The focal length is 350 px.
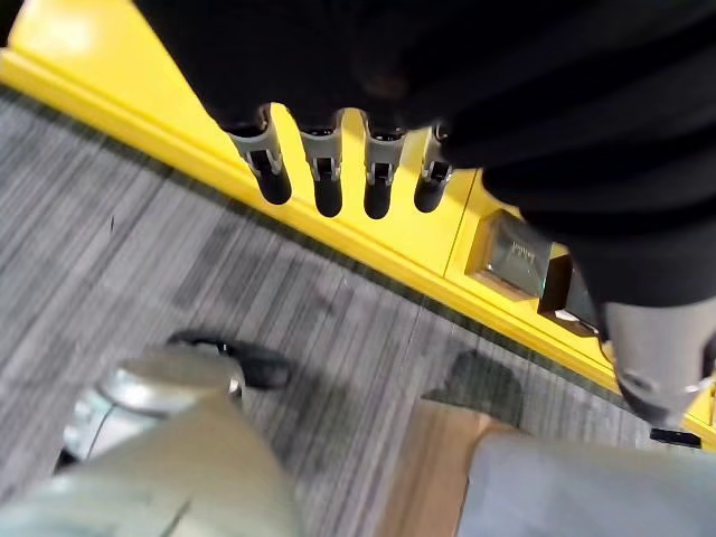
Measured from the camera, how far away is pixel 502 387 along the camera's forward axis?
2.286 feet

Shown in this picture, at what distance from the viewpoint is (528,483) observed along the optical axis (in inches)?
17.84

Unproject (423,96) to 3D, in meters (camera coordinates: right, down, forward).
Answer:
(0.010, -0.034, 0.063)

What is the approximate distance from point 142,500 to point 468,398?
59.7cm

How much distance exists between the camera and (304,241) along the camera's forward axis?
2.020 ft

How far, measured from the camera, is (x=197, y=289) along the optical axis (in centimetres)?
54.5

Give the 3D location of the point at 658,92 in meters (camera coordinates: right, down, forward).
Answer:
(0.036, -0.024, 0.043)

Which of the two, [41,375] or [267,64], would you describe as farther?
[41,375]

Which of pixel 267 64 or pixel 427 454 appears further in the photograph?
pixel 427 454

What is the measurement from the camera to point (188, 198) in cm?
56.2

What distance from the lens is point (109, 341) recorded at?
49.2 cm

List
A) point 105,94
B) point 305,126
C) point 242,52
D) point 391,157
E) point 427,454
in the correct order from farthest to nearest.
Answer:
1. point 427,454
2. point 105,94
3. point 391,157
4. point 305,126
5. point 242,52

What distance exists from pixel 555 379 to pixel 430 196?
2.389 ft

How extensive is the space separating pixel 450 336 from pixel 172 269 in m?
0.497

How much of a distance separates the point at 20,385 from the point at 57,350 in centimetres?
5.7

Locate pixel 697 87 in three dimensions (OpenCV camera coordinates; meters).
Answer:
(0.039, -0.024, 0.041)

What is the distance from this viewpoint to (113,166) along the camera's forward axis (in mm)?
533

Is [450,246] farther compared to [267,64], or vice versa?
[450,246]

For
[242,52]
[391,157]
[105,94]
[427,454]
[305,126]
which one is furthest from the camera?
[427,454]

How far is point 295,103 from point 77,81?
0.461 metres

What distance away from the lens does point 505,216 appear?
49.5cm

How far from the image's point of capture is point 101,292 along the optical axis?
1.639 feet

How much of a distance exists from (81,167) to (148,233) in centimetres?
13.1
